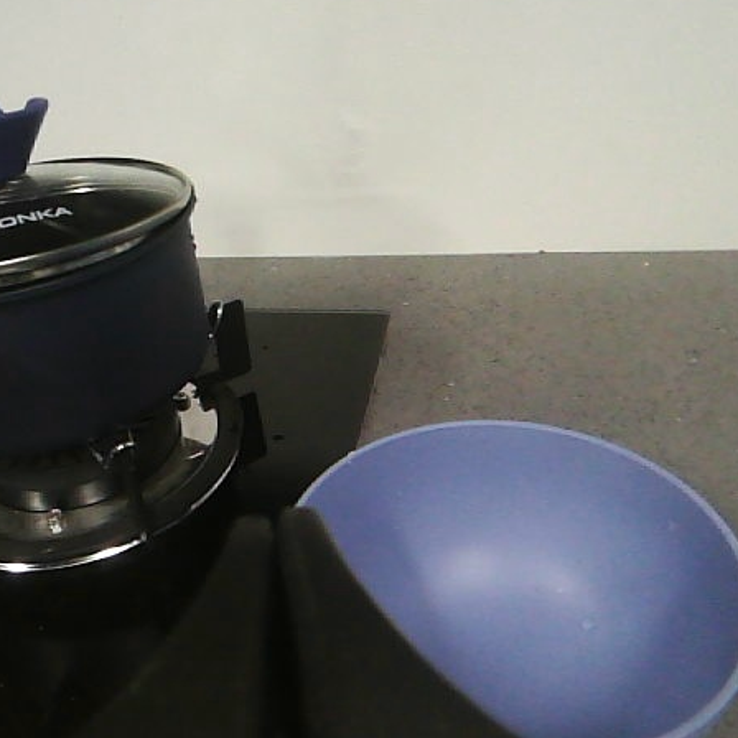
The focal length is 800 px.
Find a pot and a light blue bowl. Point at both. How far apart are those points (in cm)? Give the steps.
Pot: at (25, 297), depth ≈ 31.8 cm
Light blue bowl: at (547, 567), depth ≈ 33.0 cm
Difference in the image plane ≈ 23.6 cm
Depth difference = 33.0 - 31.8 = 1.2 cm
Distance = sqrt(difference in the image plane^2 + depth difference^2) = sqrt(23.6^2 + 1.2^2) = 23.6 cm
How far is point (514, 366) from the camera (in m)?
0.493
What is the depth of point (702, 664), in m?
0.248
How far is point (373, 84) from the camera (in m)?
0.586
